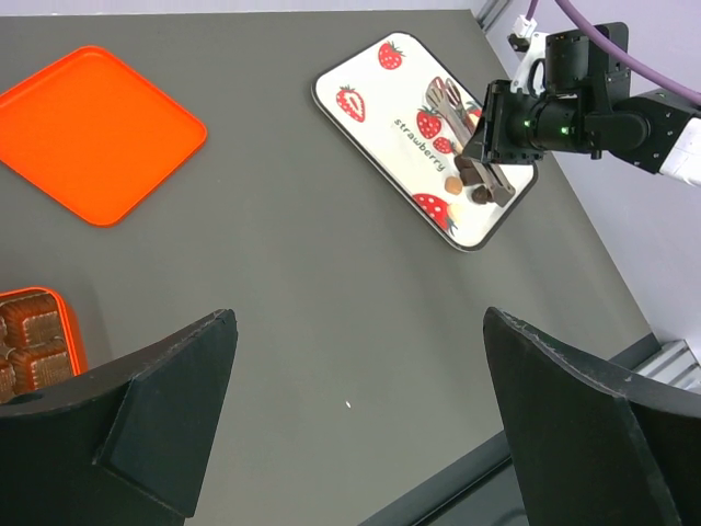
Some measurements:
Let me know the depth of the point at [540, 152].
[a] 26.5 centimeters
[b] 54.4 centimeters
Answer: [b] 54.4 centimeters
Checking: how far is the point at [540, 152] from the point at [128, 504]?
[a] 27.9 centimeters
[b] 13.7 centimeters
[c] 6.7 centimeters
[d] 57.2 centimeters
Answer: [d] 57.2 centimeters
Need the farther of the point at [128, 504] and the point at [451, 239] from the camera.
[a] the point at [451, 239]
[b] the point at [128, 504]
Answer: [a] the point at [451, 239]
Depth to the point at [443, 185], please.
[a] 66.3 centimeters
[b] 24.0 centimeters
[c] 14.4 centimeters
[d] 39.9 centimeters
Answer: [a] 66.3 centimeters
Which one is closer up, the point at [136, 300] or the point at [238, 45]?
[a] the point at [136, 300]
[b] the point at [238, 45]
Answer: [a] the point at [136, 300]
